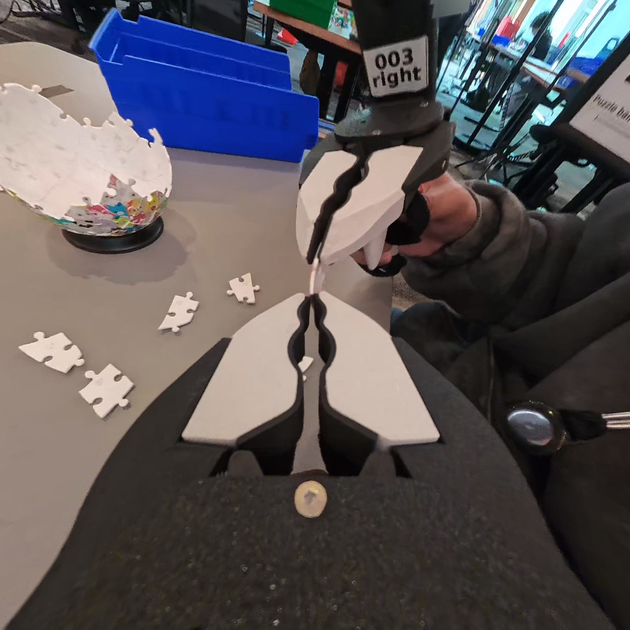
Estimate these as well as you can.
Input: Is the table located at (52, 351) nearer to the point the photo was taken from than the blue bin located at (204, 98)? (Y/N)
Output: Y
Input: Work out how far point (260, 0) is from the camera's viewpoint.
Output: ~115.5 cm
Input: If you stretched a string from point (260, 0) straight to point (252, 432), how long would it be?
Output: ~179.3 cm
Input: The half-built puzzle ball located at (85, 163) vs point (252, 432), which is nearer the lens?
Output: point (252, 432)
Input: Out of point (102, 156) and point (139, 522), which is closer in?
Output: point (139, 522)
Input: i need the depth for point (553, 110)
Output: ~229.8 cm
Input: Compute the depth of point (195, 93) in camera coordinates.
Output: ~35.6 cm
